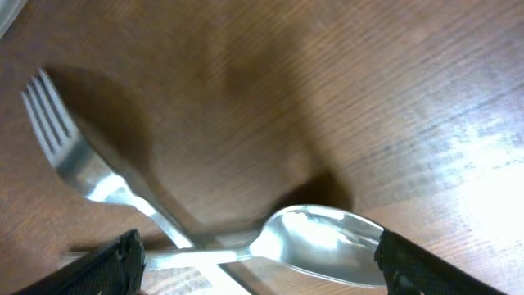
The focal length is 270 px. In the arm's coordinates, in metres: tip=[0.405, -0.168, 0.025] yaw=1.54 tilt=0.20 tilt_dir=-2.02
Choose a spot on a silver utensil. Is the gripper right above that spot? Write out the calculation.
Silver utensil: pixel (86, 172)
Spot straight below the gripper: (272, 198)
Error right in the picture ≈ -0.079 m
Error up in the picture ≈ 0.016 m
Picture right, in the arm's axes = (cos(yaw), sin(yaw)) = (cos(1.54), sin(1.54)) = (0.031, 1.000)
Picture up, in the arm's axes = (-sin(yaw), cos(yaw)) = (-1.000, 0.031)
Move = error right × picture right + error up × picture up = -0.079 × (0.031, 1.000) + 0.016 × (-1.000, 0.031) = (-0.018, -0.079) m
Target = tip + move = (0.405, -0.168) + (-0.018, -0.079) = (0.387, -0.247) m
Distance to move = √((-0.018)² + (-0.079)²) = 0.081 m
Lined up (within 0.02 m)? 0.081 ≥ 0.02, so no
